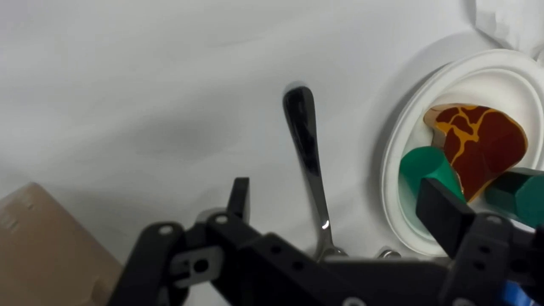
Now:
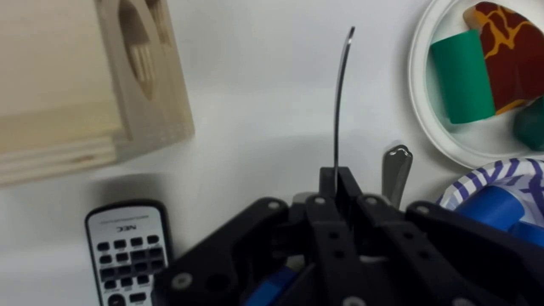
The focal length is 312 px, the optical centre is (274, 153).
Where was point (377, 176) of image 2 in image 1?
hidden
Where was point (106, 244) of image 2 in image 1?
out of view
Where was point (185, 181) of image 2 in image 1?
out of view
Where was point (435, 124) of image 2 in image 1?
[417, 234]
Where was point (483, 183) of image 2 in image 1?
hidden
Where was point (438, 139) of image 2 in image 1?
[421, 244]
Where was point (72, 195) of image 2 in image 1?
out of view
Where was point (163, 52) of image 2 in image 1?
out of view
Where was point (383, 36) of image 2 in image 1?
[348, 172]
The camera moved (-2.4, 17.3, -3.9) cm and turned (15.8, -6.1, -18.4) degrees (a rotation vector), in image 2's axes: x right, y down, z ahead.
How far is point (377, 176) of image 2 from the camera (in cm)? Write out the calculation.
Same point in image 1: hidden, so can't triangulate
Depth: about 23.9 cm
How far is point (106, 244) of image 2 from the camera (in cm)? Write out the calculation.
Same point in image 1: out of view, so can't triangulate
Depth: about 19.7 cm
